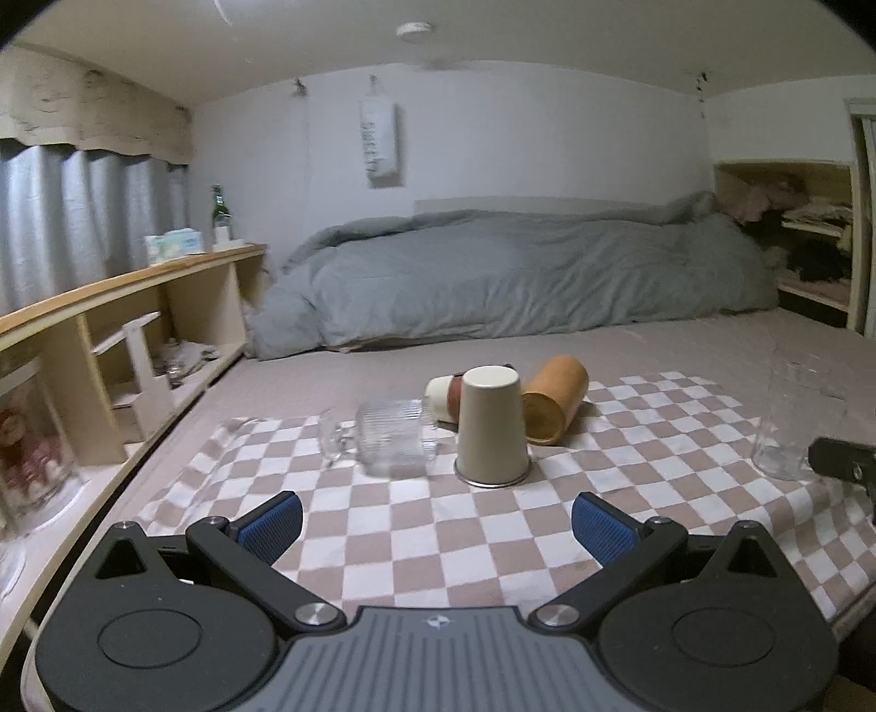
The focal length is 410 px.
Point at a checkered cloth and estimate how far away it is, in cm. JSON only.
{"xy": [661, 443], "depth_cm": 42.7}
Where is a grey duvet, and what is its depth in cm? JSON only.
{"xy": [442, 275], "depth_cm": 110.7}
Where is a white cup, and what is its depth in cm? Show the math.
Pixel: (491, 451)
Endpoints: (492, 365), (492, 487)
Apparent size = 487 - 365 = 122 px
Actual size ≈ 12.1 cm
Depth = focal length × actual size / apparent size = 410 × 12.1 / 122 = 40.7 cm
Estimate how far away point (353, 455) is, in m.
0.467
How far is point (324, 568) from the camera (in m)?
0.307
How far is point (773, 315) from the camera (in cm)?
110.6
